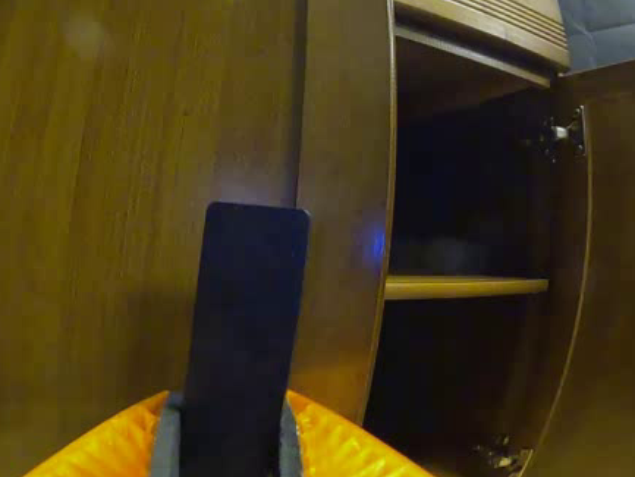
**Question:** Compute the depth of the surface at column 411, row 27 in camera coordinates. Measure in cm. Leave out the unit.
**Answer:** 35.1

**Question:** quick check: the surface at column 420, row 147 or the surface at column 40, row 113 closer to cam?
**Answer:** surface at column 40, row 113

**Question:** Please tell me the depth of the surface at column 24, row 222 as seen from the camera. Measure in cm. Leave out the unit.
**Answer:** 18.8

